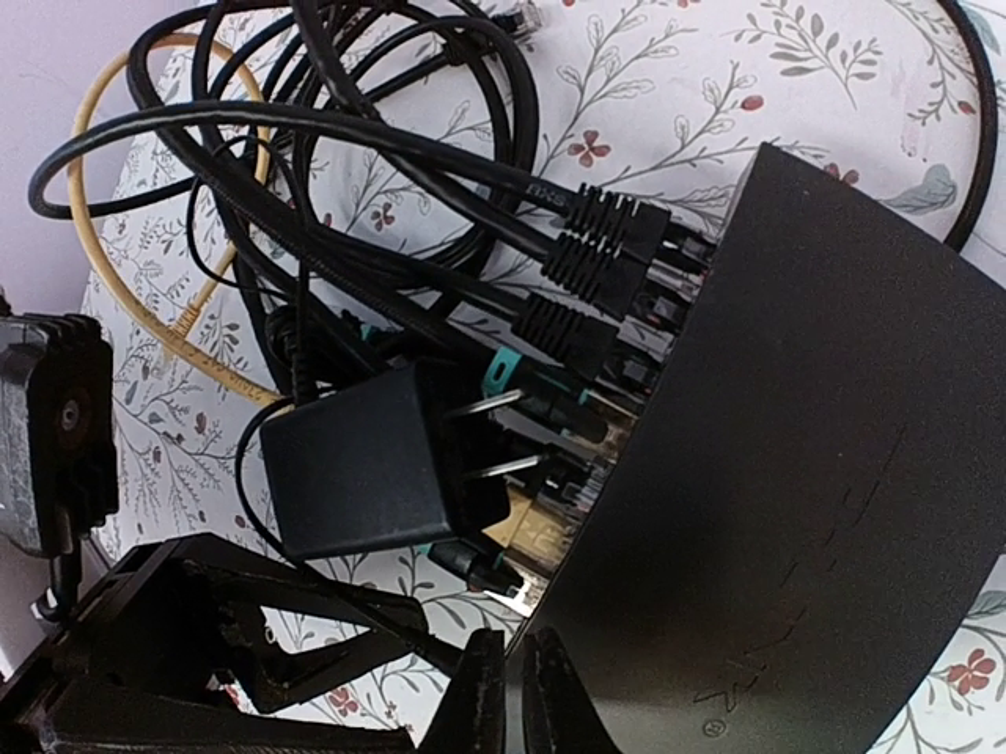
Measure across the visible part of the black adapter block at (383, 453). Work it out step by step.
True span: about 3.3 cm
Opposite edges: (367, 380), (404, 545)
Span in the image = sqrt((404 - 367)^2 + (545 - 380)^2) = 169 px
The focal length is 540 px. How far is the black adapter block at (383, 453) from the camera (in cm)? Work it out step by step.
Depth = focal length * true span / span in the image = 540 * 3.3 / 169 = 10.5 cm
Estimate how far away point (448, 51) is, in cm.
19.1
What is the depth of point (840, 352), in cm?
9.4
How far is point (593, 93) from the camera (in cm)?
17.1
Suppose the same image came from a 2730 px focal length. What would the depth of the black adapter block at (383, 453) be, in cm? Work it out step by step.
Depth = focal length * true span / span in the image = 2730 * 3.3 / 169 = 53.3 cm
